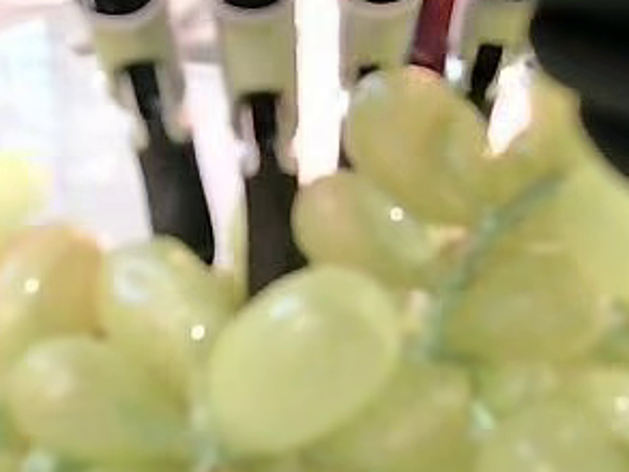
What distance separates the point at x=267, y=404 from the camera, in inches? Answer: Close to 3.6 inches.
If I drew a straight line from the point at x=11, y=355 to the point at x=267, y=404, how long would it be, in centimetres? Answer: 4.7 centimetres or so.
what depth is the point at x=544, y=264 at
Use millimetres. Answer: Its depth is about 105 millimetres.
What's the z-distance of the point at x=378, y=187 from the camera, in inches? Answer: 4.7 inches.
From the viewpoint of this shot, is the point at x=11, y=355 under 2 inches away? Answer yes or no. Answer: No.
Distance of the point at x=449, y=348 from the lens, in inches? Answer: Close to 4.1 inches.
